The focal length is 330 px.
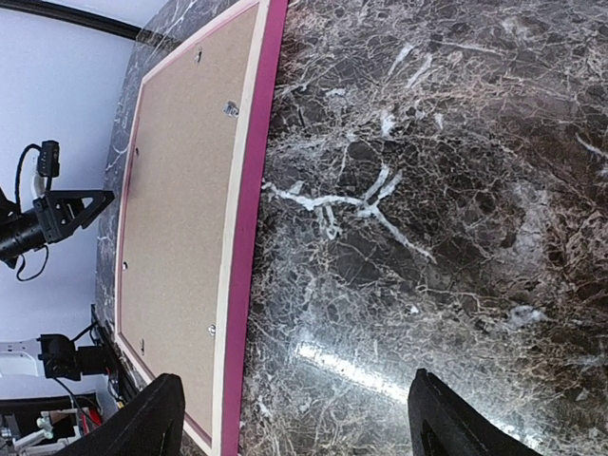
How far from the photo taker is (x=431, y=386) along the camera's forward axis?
7.9cm

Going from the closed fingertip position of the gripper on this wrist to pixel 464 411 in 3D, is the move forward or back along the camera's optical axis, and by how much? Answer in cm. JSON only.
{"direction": "back", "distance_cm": 2.9}

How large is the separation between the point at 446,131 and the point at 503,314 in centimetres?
9.1

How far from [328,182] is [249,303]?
0.112 m

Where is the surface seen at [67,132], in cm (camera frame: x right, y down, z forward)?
(-54.9, -23.2, 62.9)

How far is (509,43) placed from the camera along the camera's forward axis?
0.118 metres

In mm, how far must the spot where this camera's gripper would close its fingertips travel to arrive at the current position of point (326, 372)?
102

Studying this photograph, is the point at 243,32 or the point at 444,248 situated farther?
the point at 243,32

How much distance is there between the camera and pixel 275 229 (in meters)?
0.227

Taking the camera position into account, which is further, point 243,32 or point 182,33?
point 182,33

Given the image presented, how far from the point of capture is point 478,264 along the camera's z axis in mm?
130

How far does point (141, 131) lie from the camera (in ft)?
1.469

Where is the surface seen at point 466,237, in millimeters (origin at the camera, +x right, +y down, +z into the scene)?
(78, 4, 135)

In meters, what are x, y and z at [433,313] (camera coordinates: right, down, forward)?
(0.066, 0.041, 0.144)

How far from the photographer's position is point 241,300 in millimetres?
239

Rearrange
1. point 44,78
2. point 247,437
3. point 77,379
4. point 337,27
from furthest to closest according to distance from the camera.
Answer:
point 44,78 → point 77,379 → point 247,437 → point 337,27

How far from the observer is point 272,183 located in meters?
0.233

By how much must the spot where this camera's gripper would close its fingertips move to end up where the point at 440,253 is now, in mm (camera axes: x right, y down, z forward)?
(68, -40, 50)

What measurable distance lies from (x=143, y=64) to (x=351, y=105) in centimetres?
55.0

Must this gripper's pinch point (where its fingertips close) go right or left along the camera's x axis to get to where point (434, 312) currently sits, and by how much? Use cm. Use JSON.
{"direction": "right", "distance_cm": 6.6}

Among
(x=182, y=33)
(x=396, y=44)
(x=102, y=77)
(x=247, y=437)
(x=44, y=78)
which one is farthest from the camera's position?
(x=102, y=77)

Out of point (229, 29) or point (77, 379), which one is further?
point (77, 379)

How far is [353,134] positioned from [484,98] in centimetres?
7.9

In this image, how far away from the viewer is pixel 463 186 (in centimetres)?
13.8

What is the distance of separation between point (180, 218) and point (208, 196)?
0.201ft

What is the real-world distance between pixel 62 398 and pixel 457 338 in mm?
983

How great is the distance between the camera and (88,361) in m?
0.524
